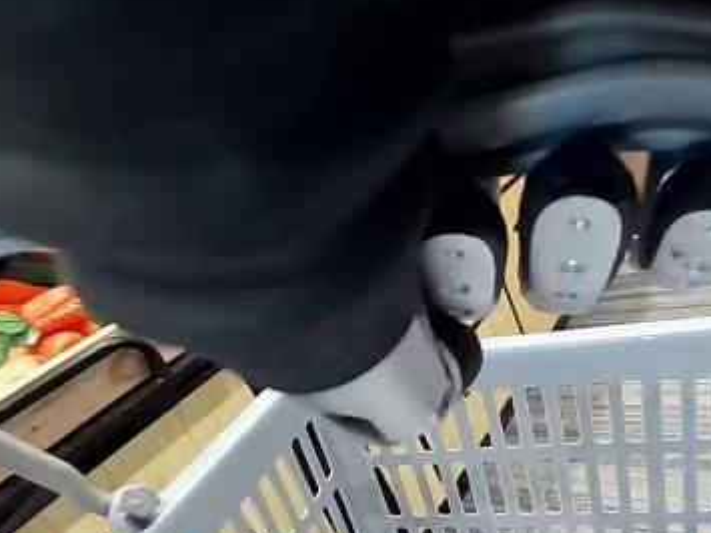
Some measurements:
camera to the surface at 399,439 distance pls
Tell me briefly.
Answer: Its depth is about 10.2 centimeters.
camera to the surface at 389,297 distance pls
Tell me briefly.
Answer: Its depth is about 7.2 centimeters.
camera to the surface at 191,141 distance pls
Tell me briefly.
Answer: Its depth is about 5.3 centimeters.
